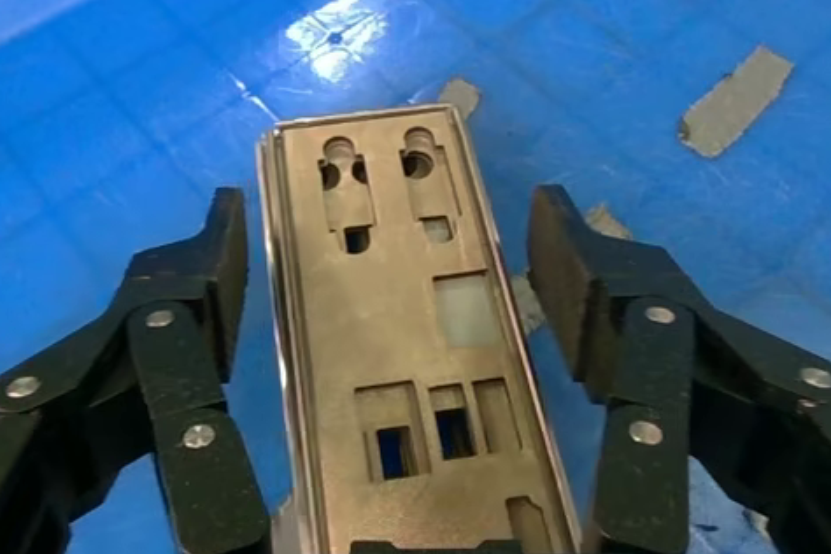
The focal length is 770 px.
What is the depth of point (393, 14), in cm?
25.8
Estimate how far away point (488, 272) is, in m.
0.165
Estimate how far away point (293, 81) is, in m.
0.242
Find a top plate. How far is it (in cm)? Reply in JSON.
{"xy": [379, 318], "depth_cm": 15.9}
